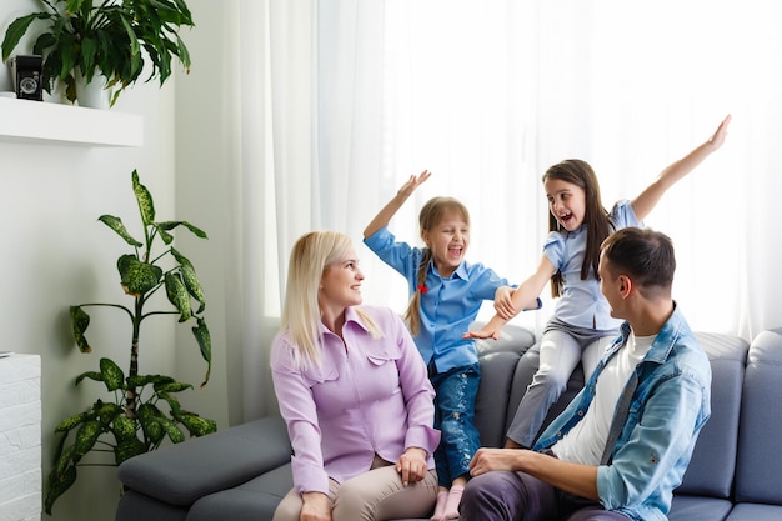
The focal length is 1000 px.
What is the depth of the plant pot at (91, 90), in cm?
353.7
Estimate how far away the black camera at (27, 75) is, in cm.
330.6
